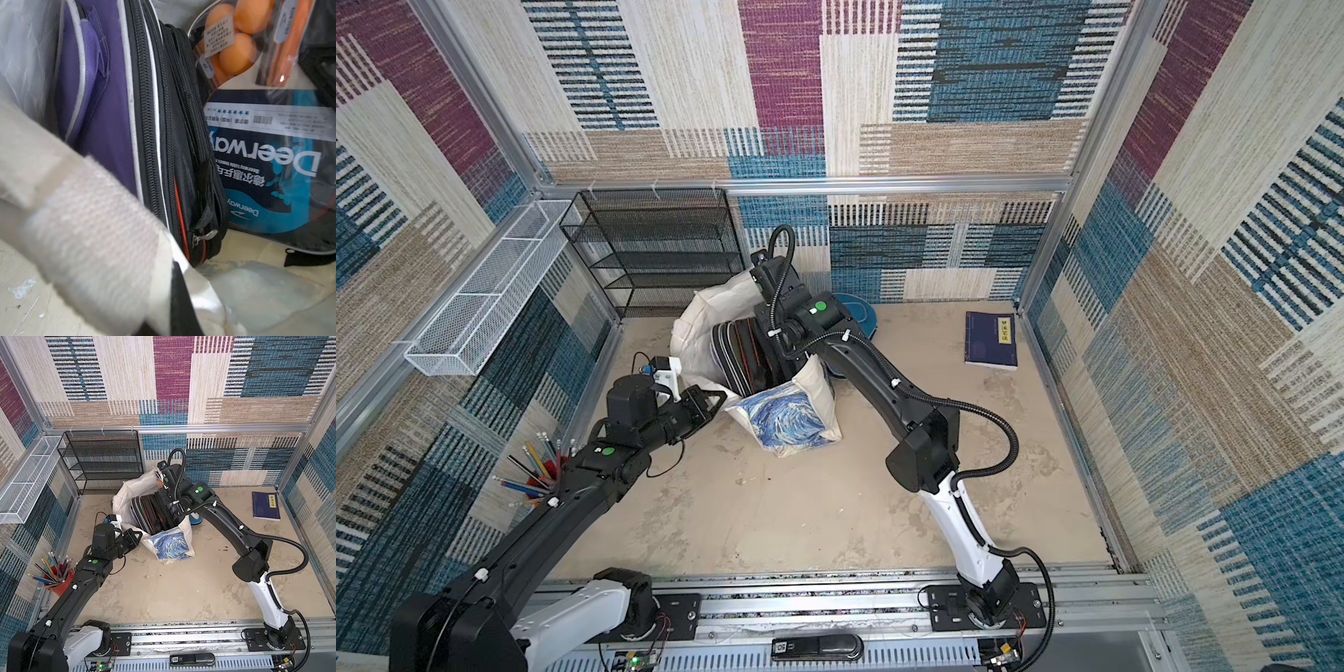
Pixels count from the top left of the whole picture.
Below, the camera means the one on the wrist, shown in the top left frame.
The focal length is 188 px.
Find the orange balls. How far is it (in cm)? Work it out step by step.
Location: (238, 52)
Edges: (228, 46), (251, 65)
Size in pixels = sqrt((251 - 228)^2 + (65 - 46)^2) = 30 px
True size ≈ 3.2 cm
Depth = focal length * true size / size in pixels = 188 * 3.2 / 30 = 20.1 cm
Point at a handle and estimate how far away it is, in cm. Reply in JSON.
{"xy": [88, 220], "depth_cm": 5.7}
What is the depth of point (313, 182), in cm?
16.8
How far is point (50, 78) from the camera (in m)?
0.159
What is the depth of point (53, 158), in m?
0.061
